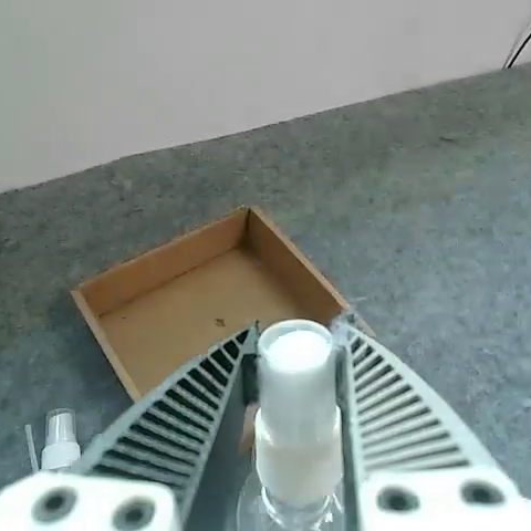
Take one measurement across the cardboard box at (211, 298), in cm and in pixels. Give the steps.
Real size: about 15.3 cm
Edges: (103, 349), (303, 257)
Size in pixels = sqrt((303 - 103)^2 + (349 - 257)^2) = 220 px
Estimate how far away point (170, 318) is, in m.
0.380
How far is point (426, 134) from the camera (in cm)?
54.4
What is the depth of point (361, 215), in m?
0.462
